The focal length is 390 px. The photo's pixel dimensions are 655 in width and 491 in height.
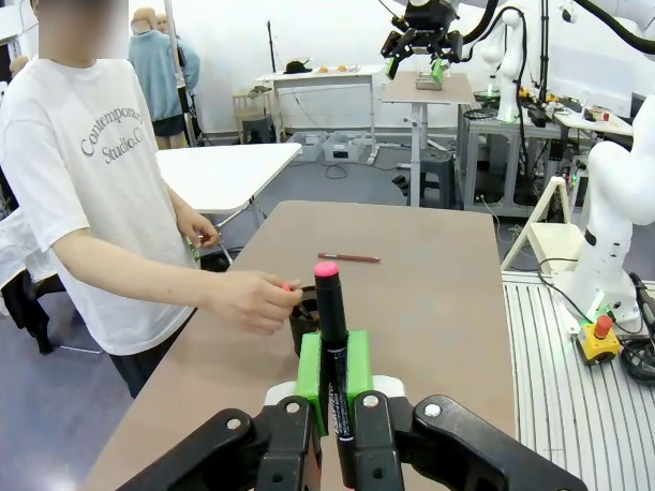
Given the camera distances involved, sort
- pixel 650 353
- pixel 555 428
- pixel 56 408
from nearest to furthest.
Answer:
pixel 555 428 → pixel 650 353 → pixel 56 408

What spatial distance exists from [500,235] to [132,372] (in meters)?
2.360

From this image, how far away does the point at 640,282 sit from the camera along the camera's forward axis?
80.7 centimetres

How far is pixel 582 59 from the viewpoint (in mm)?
1894

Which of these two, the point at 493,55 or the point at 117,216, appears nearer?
the point at 117,216

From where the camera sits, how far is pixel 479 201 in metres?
2.592

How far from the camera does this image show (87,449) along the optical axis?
1.387 meters

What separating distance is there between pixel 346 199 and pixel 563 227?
6.724 ft

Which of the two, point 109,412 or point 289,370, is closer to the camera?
point 289,370

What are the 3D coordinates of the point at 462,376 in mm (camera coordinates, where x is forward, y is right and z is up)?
(573, 216, -210)

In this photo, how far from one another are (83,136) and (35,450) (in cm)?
177.3

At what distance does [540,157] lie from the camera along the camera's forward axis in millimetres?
2373

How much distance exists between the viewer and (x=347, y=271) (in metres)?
0.832

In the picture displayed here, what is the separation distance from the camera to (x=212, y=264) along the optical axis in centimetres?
243.0

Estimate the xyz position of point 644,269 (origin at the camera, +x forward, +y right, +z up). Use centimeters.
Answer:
(200.6, 214.6, -15.1)

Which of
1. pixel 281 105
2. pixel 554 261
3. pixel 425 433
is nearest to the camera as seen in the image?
pixel 425 433

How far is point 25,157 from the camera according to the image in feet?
1.505

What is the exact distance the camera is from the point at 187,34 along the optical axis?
4222mm

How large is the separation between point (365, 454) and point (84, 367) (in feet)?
7.544

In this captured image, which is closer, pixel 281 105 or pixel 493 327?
pixel 493 327

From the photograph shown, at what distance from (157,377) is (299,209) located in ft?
2.020

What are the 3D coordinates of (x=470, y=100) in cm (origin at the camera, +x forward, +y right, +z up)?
(222.6, 89.3, 91.9)

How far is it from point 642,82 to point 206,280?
450.4cm
